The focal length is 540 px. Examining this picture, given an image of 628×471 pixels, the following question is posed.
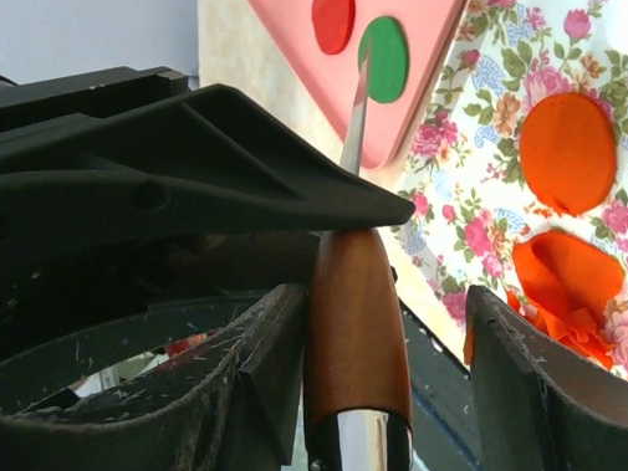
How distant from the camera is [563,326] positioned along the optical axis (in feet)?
0.871

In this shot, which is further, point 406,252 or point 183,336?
point 406,252

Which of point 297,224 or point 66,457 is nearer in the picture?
point 66,457

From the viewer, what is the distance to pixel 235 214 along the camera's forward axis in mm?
151

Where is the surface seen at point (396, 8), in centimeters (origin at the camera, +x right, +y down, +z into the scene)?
(5.9, -16.3, 37.6)

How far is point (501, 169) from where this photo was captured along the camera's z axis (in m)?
0.315

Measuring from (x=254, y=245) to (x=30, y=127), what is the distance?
7.6cm

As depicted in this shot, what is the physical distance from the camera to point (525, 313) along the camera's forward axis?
32.2cm

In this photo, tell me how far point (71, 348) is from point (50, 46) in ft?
2.400

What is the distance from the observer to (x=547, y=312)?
0.271 metres

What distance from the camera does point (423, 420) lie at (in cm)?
44.6

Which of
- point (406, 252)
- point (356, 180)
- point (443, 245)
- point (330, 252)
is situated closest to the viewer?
point (330, 252)

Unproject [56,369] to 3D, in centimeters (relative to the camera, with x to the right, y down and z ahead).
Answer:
(-6.6, 3.5, 15.3)

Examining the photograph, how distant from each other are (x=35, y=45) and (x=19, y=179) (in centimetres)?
74.3

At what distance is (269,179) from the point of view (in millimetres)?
164

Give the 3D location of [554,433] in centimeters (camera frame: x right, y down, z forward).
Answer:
(3.0, 2.5, 6.4)

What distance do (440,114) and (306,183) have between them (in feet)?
0.676

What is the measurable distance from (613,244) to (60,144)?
24.5cm

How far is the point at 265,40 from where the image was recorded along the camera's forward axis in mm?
585

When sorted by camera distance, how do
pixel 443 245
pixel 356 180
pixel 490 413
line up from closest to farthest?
pixel 490 413 < pixel 356 180 < pixel 443 245

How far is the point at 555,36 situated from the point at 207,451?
0.884ft

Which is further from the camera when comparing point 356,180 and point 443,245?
point 443,245

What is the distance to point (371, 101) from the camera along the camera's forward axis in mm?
426
